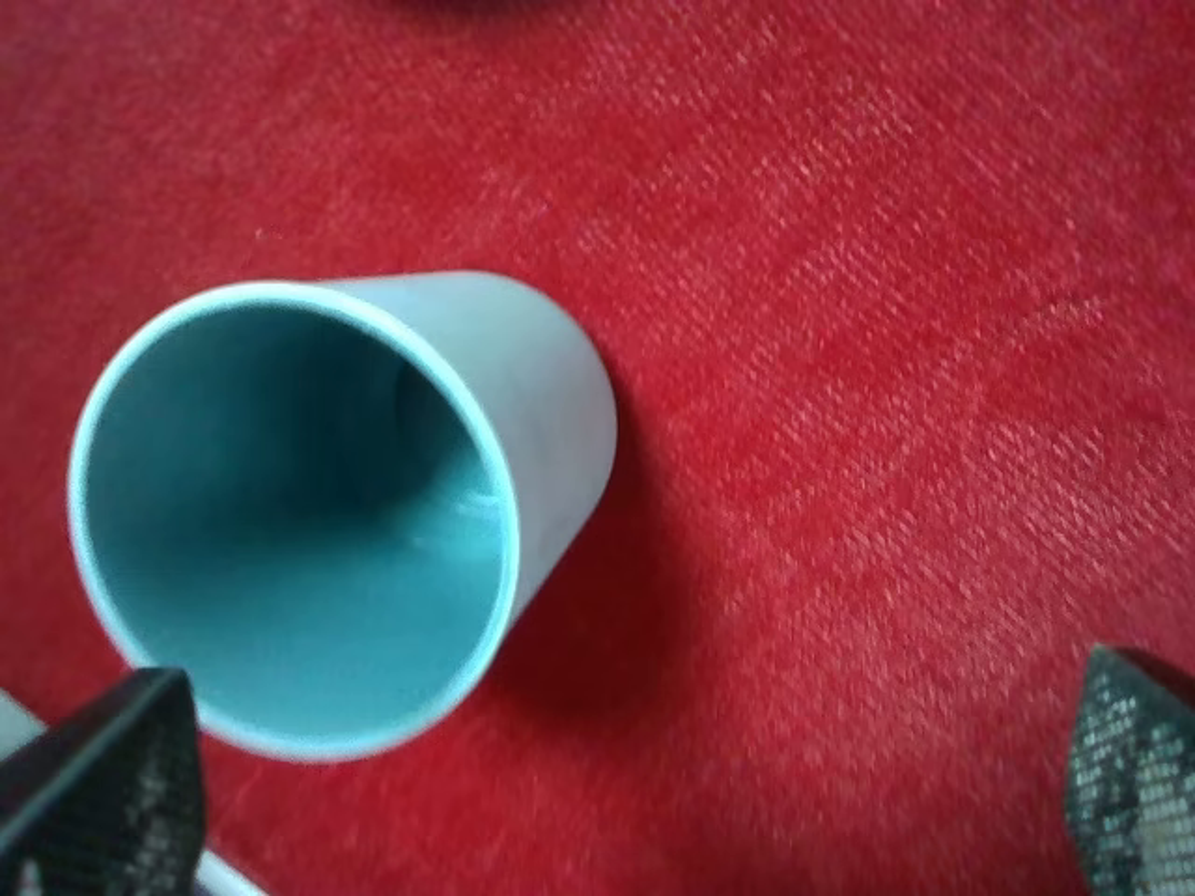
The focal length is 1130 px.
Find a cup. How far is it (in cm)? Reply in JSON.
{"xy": [329, 480], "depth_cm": 25.9}
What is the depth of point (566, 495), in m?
0.204
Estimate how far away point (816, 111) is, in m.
0.248
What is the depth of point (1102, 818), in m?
0.108
